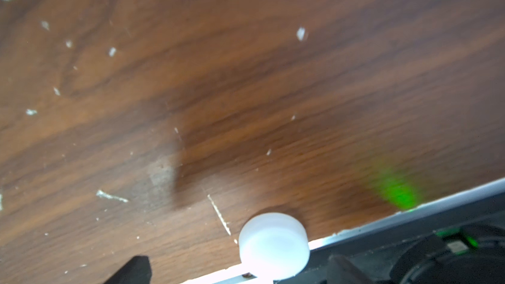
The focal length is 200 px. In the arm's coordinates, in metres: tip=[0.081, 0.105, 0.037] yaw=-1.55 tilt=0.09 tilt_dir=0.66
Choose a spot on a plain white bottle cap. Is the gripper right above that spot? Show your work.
Plain white bottle cap: at (273, 240)
Where the gripper would land: (233, 223)
Offset right in the image ≈ 0.022 m
Offset up in the image ≈ 0.000 m
Image right, in the arm's axes = (cos(yaw), sin(yaw)) = (cos(-1.55), sin(-1.55)) = (0.021, -1.000)
Image up, in the arm's axes = (-sin(yaw), cos(yaw)) = (1.000, 0.021)
Move = offset right · image right + offset up · image up = 0.022 · (0.021, -1.000) + 0.000 · (1.000, 0.021) = (0.000, -0.022) m
New position = tip + move = (0.081, 0.105) + (0.000, -0.022) = (0.081, 0.083) m
Distance to move = √(0.000² + (-0.022)²) = 0.022 m
Lined up (within 0.02 m)? 0.022 ≥ 0.02, so no
